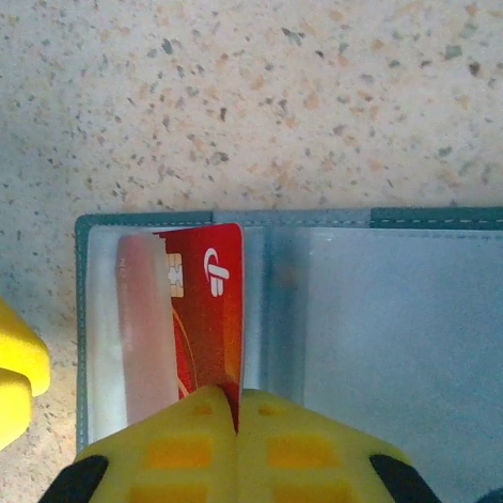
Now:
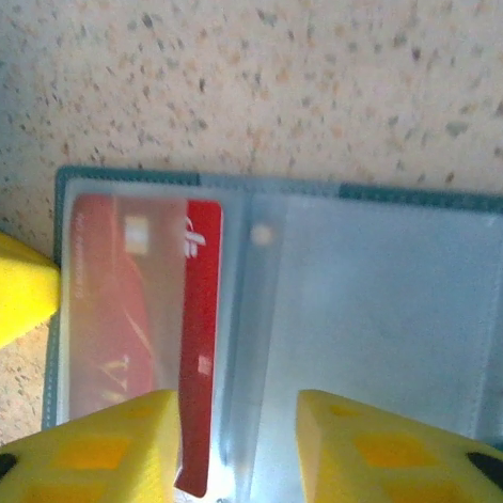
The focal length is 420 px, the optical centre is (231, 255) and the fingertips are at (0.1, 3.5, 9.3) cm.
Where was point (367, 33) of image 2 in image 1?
[412, 47]
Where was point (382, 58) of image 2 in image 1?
[431, 75]
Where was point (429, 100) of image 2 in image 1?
[493, 125]
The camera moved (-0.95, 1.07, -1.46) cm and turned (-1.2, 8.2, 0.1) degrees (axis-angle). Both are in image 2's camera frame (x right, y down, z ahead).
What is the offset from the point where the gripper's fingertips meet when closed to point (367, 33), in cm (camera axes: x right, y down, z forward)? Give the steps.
Same point in image 1: (412, 47)
Lens distortion: small
Without the rotation = (412, 47) rotated by (1.2, -8.2, -0.1) degrees = (346, 46)
Shift in x = 346 - 367 = -21 px
Pixels from centre = 346 - 231 = 115 px
Depth = (focal length * move right - pixels from centre * move ahead) / shift = (420 * (-0.95) - 115 * (-1.46)) / (-21) = (-399 - (-167.9)) / (-21) = -231.1 / (-21) = 11.0 cm
Right of the camera = (x - centre x) * depth / focal length = (367 - 231) * 11.0 / 420 = 3.6 cm
Down from the camera = (y - centre y) * depth / focal length = (33 - 255) * 11.0 / 420 = -5.8 cm
Offset = (right, down, depth) - fingertips = (3.6, -5.8, 11.0) - (0.1, 3.5, 9.3) = (3.5, -9.3, 1.7) cm
Between the fingers? no
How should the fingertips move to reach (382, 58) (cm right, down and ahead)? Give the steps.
Same point in image 1: (431, 75)
Lens distortion: small
Without the rotation = (431, 75) rotated by (1.2, -8.2, -0.1) degrees = (363, 74)
Shift in x = 363 - 382 = -19 px
Pixels from centre = 363 - 231 = 132 px
Depth = (focal length * move right - pixels from centre * move ahead) / shift = (420 * (-0.95) - 132 * (-1.46)) / (-19) = (-399 - (-192.72)) / (-19) = -206.28 / (-19) = 10.9 cm
Right of the camera = (x - centre x) * depth / focal length = (382 - 231) * 10.9 / 420 = 3.9 cm
Down from the camera = (y - centre y) * depth / focal length = (58 - 255) * 10.9 / 420 = -5.1 cm
Offset = (right, down, depth) - fingertips = (3.9, -5.1, 10.9) - (0.1, 3.5, 9.3) = (3.8, -8.6, 1.6) cm
Between the fingers? no
